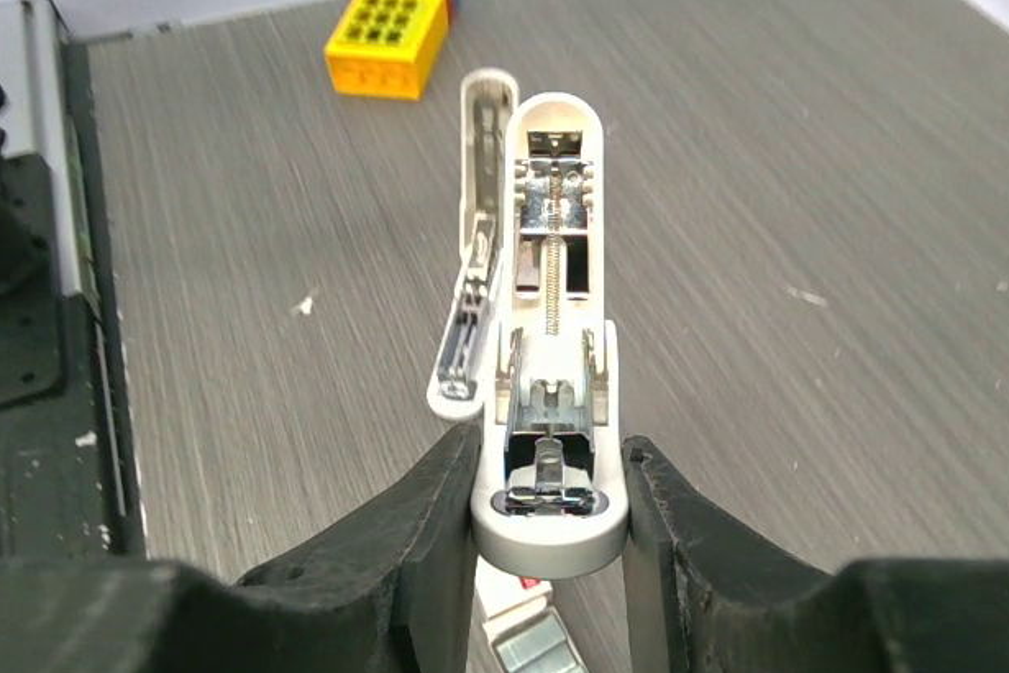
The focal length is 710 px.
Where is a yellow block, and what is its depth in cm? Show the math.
Location: (384, 45)
Edges: (331, 34), (442, 44)
Size in pixels = √((442 − 331)² + (44 − 34)²) = 111 px
Physical size ≈ 8.0 cm
Depth = focal length × physical size ÷ size in pixels = 710 × 8.0 ÷ 111 = 51.2 cm
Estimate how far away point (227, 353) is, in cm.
38.7
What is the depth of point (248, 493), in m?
0.34
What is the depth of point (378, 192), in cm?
46.0
